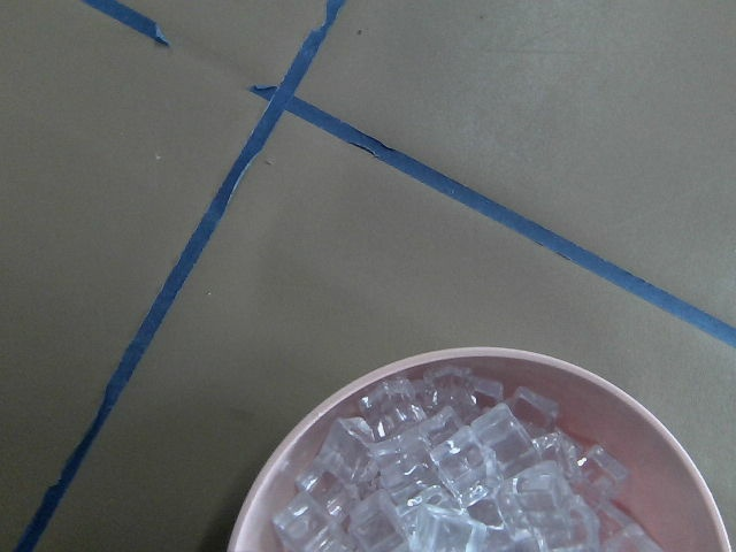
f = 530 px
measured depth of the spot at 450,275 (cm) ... 31.1
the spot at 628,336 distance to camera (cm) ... 31.2
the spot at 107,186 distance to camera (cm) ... 30.9
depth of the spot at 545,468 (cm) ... 23.6
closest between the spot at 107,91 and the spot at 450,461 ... spot at 450,461
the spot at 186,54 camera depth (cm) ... 31.5
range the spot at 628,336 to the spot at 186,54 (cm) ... 30.9
